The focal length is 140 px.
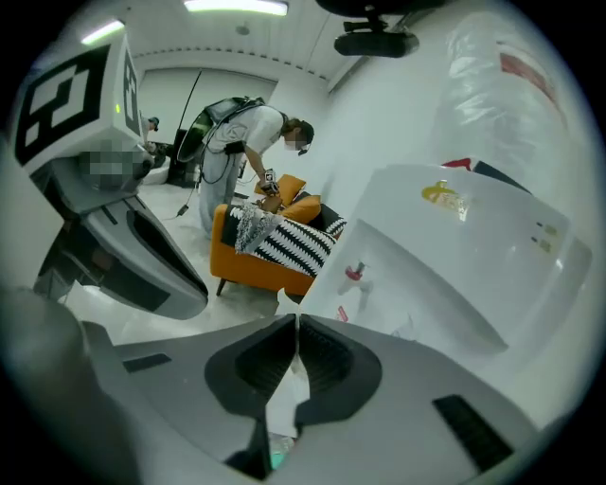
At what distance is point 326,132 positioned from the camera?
1643mm

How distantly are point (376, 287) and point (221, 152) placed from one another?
49.34 inches

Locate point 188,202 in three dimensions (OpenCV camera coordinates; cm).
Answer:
(-161.1, -57.9, 170.5)

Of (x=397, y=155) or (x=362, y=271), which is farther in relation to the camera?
(x=397, y=155)

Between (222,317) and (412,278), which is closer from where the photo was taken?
(412,278)

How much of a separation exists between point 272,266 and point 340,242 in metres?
0.47

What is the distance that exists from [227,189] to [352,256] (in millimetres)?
1261

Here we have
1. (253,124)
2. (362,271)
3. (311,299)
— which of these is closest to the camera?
(362,271)

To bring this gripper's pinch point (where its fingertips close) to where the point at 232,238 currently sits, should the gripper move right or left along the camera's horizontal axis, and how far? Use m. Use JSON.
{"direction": "left", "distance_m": 0.289}

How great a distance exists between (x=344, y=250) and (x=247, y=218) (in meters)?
0.44

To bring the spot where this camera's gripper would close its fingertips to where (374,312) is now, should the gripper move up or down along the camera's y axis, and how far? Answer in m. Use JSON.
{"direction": "down", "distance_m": 0.049}

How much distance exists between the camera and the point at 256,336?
0.07 metres

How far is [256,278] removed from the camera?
0.71 metres

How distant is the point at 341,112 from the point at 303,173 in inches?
38.92

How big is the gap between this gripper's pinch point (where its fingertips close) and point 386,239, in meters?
0.15

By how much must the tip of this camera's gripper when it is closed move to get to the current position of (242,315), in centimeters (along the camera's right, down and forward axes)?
(-32.5, 36.2, 62.2)

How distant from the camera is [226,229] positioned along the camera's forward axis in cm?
57.1

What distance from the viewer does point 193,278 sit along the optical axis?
0.345 ft

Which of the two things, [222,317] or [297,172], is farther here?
[297,172]

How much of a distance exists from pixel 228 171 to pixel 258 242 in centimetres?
85.0

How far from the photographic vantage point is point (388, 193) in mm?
180

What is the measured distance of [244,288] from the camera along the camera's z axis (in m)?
0.90

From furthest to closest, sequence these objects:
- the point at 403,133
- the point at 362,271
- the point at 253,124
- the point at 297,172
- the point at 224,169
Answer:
the point at 297,172
the point at 224,169
the point at 253,124
the point at 403,133
the point at 362,271

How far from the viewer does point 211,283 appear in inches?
32.47

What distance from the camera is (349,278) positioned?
7.72 inches

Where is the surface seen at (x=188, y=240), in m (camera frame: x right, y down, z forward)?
(-1.001, -0.023, 1.085)

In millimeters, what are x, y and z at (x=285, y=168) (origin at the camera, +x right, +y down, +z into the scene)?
(-271, -1249, 2237)
